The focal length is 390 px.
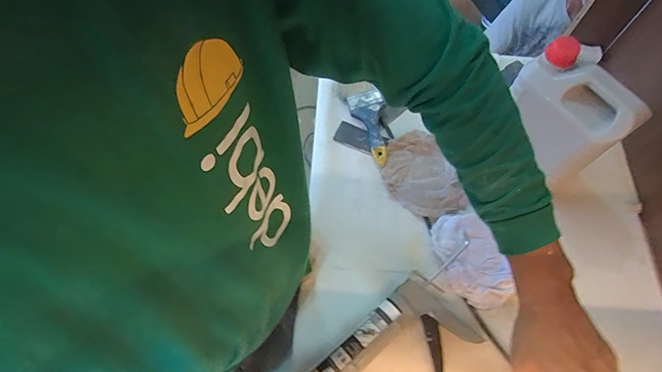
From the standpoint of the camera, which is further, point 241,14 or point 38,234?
point 241,14

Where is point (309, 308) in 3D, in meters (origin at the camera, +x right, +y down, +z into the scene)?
(-0.034, 0.198, 0.636)

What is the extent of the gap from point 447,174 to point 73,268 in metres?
0.59

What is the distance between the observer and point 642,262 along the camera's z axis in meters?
0.62

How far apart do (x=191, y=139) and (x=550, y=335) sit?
36.4 cm

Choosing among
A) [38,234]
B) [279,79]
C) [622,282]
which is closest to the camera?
[38,234]

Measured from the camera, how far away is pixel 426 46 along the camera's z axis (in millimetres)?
309

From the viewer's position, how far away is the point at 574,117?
530 millimetres

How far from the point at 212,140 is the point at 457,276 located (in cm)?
48.1

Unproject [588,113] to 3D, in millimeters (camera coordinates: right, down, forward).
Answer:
(361, -101, 525)

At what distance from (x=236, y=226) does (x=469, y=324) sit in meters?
0.42

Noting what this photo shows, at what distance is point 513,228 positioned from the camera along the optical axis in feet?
1.22

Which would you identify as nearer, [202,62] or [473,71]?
[202,62]

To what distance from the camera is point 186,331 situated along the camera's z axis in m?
0.36

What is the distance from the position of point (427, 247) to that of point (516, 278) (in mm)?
260

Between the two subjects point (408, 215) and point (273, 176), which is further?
point (408, 215)

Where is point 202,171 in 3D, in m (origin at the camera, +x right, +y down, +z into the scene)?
(-0.090, -0.010, 0.280)

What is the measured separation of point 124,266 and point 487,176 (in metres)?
0.30

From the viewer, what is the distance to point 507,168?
347mm

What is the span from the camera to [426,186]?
26.78 inches

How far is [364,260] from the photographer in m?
0.66

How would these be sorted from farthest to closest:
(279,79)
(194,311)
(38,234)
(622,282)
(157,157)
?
1. (622,282)
2. (194,311)
3. (279,79)
4. (157,157)
5. (38,234)

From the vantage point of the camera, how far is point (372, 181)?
2.291ft
